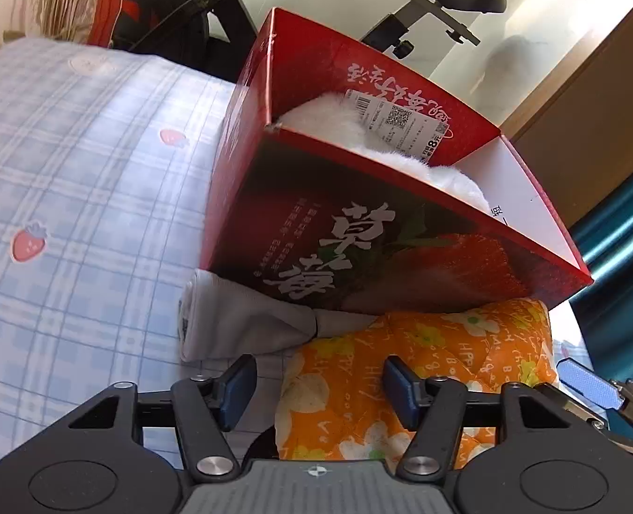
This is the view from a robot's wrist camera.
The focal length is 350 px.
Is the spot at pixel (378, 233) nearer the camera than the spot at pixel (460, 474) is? no
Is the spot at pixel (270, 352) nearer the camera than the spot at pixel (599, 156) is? yes
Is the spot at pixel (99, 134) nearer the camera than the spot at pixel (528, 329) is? no
